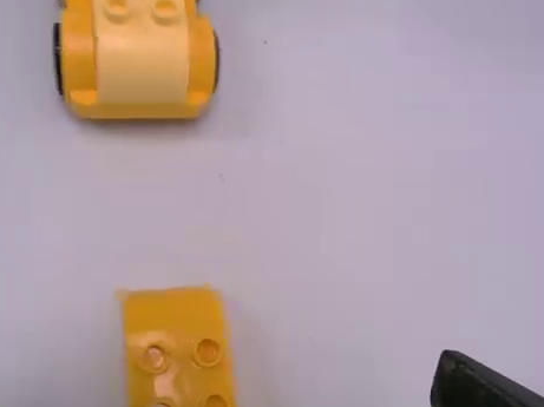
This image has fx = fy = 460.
Along the line the hand is pointing, how far ahead of the fingertips does the studded yellow block lie? The studded yellow block: 2.7 centimeters.
